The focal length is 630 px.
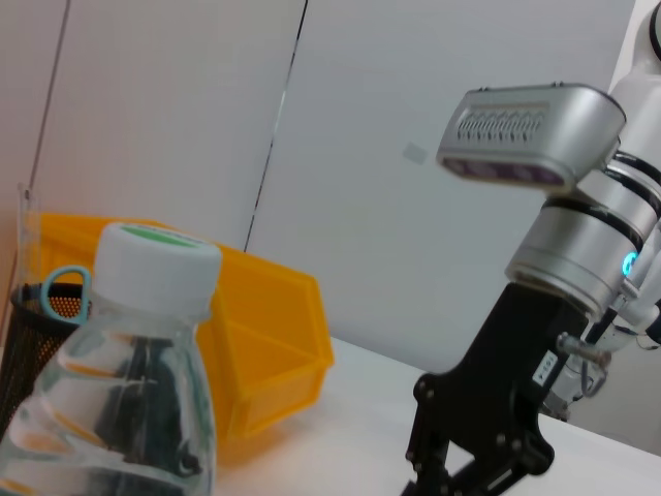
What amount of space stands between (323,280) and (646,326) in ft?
4.347

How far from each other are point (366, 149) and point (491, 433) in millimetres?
538

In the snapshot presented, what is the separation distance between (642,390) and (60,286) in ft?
7.565

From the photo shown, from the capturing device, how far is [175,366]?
16.3cm

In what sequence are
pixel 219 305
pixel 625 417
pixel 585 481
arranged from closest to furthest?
1. pixel 219 305
2. pixel 585 481
3. pixel 625 417

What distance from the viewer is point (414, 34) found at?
2.593ft

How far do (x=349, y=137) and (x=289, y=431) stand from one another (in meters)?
0.437

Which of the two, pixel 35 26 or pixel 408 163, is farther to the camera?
pixel 408 163

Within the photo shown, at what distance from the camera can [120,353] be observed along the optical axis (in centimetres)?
15.6

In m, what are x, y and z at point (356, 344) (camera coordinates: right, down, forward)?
(0.045, 0.126, 0.842)

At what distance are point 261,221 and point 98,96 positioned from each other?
1.246 feet

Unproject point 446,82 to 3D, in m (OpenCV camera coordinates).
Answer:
(0.153, -0.210, 0.787)

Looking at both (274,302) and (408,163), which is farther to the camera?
(408,163)

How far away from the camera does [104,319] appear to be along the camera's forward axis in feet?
0.515

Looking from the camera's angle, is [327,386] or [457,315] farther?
[457,315]

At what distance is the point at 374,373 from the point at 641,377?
186.9 centimetres

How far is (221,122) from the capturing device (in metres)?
0.706

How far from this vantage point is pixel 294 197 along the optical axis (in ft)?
2.787

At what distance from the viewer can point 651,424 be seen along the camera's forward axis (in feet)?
7.334

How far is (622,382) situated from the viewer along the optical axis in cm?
224.6

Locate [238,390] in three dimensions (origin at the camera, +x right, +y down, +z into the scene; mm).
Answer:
(-52, 84, 382)

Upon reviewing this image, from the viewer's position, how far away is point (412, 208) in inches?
31.93

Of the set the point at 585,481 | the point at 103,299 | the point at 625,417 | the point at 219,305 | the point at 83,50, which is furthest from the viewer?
the point at 625,417
